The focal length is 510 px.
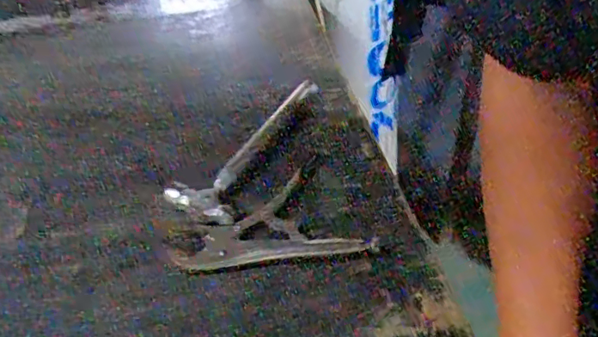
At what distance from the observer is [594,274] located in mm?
365

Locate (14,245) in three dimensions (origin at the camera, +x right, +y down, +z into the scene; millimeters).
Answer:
(-270, 73, 486)

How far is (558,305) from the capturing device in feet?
1.237

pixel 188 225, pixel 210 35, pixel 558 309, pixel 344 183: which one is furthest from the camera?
pixel 210 35

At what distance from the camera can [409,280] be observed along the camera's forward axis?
1.624ft

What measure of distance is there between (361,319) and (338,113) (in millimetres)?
301

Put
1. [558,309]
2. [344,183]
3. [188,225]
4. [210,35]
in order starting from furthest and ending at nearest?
1. [210,35]
2. [344,183]
3. [188,225]
4. [558,309]

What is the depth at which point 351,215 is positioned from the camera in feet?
1.858

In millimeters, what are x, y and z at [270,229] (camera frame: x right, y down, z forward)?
(-31, 65, 551)

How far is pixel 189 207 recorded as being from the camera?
0.562m

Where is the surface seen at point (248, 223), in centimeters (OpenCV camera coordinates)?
(-5.5, 5.9, 55.8)

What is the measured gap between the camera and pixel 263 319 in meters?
0.480

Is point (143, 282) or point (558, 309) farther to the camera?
point (143, 282)

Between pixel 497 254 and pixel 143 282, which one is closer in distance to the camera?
pixel 497 254

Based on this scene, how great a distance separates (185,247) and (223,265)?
47mm

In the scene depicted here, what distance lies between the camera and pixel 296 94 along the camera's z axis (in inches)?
27.42

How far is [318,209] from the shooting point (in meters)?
0.584

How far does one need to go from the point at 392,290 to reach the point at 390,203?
0.118 meters

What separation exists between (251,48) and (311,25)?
0.148 meters

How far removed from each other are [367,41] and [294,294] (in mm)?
806

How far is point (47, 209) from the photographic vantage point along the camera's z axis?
513 millimetres

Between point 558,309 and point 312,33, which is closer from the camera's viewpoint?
point 558,309

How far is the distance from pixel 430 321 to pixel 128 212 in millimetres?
327
